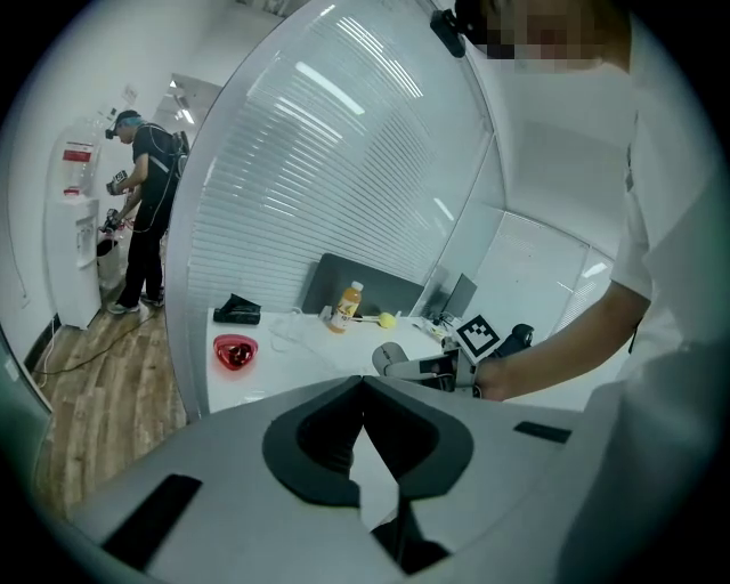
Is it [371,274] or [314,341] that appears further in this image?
[371,274]

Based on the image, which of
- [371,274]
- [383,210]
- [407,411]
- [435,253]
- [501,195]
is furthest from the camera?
[501,195]

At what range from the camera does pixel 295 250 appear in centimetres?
48.2

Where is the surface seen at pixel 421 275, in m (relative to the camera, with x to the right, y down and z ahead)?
(0.360, -0.108, 1.008)

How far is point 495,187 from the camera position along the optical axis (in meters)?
1.163

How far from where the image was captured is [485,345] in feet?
0.719

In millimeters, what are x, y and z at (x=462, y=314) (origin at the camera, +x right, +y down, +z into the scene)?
(939, 197, 1473)

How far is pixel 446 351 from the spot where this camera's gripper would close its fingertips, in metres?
0.186

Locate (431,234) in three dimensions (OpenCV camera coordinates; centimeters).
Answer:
(38.0, -32.1, 87.5)

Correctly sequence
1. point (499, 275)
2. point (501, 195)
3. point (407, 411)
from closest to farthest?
point (407, 411) < point (501, 195) < point (499, 275)

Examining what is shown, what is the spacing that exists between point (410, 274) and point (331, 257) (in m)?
0.540

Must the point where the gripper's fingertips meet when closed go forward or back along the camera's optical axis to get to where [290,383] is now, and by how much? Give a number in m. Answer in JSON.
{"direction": "forward", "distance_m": 0.220}

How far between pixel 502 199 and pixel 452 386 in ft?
6.952

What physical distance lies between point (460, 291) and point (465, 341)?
111.5 cm

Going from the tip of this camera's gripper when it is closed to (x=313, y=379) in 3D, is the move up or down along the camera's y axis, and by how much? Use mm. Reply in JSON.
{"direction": "down", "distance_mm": 148}

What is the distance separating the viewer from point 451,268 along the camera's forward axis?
4.068 ft

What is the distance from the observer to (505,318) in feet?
5.094

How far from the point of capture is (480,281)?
5.841 feet

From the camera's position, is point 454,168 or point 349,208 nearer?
point 349,208

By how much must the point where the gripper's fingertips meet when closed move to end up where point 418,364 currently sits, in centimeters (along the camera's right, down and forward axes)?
(7.8, 5.6, 13.6)

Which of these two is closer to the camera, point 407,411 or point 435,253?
point 407,411

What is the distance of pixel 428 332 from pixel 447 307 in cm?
28.5

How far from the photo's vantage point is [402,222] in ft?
2.278

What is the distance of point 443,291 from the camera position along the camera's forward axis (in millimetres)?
1341

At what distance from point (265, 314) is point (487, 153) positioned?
163.6 cm

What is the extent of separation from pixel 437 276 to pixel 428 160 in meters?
0.752

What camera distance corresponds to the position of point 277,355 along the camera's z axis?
38.2 centimetres
